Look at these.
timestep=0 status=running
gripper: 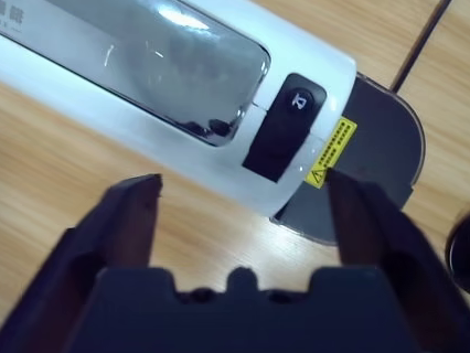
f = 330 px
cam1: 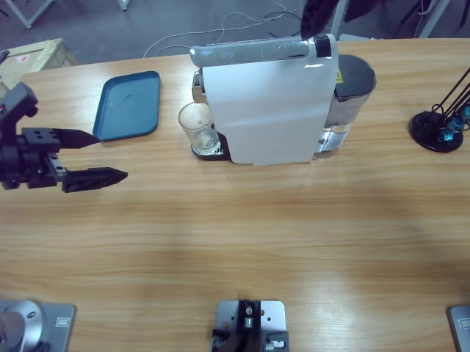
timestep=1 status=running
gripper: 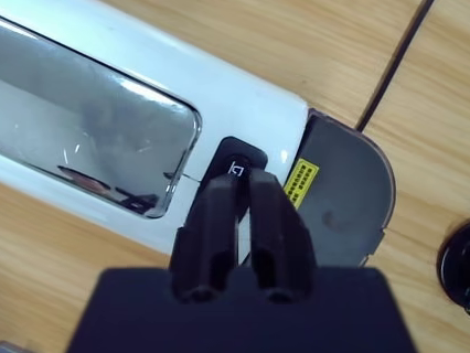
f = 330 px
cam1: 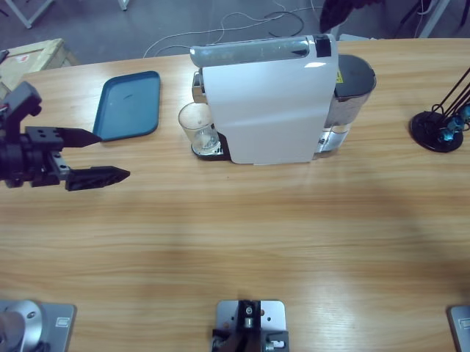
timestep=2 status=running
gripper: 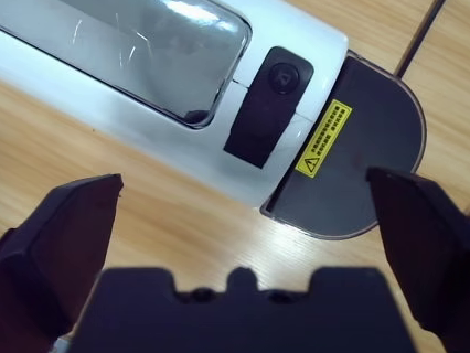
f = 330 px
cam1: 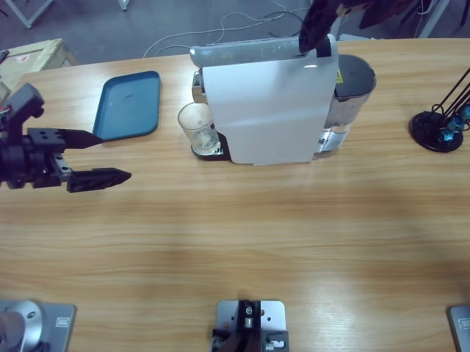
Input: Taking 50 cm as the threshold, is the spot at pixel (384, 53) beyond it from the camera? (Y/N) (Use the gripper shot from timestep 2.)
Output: N
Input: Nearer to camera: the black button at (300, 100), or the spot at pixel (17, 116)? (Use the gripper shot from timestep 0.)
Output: It looks like the black button at (300, 100) is nearer.
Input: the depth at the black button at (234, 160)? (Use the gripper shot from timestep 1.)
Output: About 12.9 cm.
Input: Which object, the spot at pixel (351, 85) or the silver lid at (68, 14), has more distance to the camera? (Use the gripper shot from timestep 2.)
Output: The spot at pixel (351, 85) is deeper.
